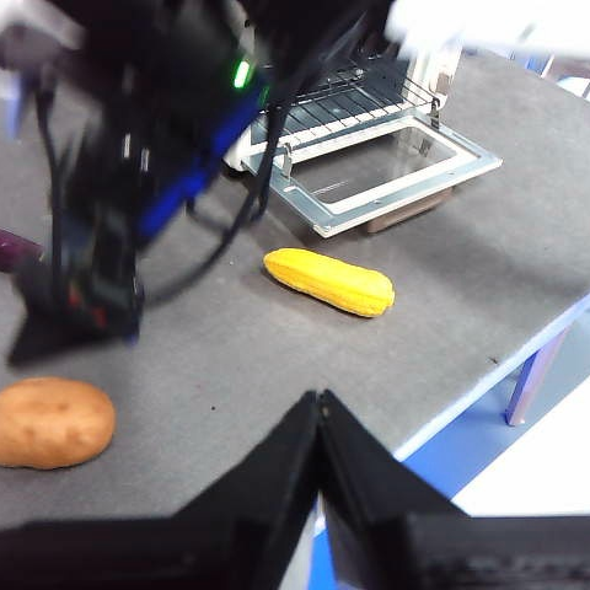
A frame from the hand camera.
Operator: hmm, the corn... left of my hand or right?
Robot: right
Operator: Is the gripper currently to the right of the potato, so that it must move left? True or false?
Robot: true
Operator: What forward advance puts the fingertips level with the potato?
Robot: 223 mm
